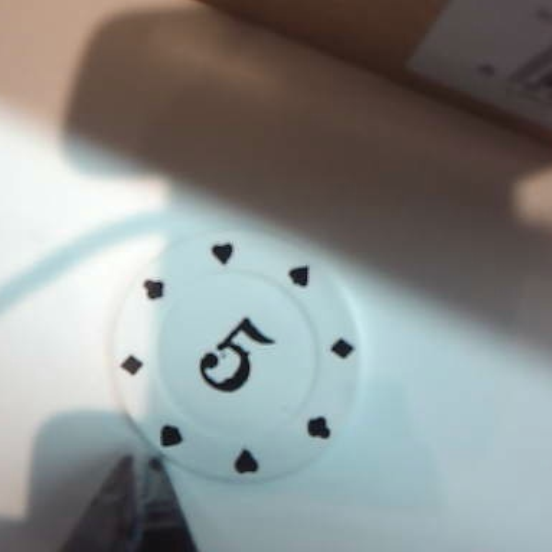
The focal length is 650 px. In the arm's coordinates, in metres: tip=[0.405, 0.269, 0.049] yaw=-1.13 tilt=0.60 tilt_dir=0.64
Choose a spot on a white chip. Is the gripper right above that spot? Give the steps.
White chip: pixel (238, 356)
Where the gripper would land: (156, 437)
Error right in the image ≈ 0.013 m
Error up in the image ≈ 0.013 m
Image right, in the arm's axes = (cos(yaw), sin(yaw)) = (cos(-1.13), sin(-1.13)) = (0.427, -0.904)
Image up, in the arm's axes = (-sin(yaw), cos(yaw)) = (0.904, 0.427)
Move = error right * image right + error up * image up = 0.013 * (0.427, -0.904) + 0.013 * (0.904, 0.427) = (0.017, -0.006) m
Target = tip + move = (0.405, 0.269) + (0.017, -0.006) = (0.422, 0.263) m
Distance to move = sqrt(0.017^2 + (-0.006)^2) = 0.018 m
Lined up (within 0.02 m)? 0.018 < 0.02, so yes
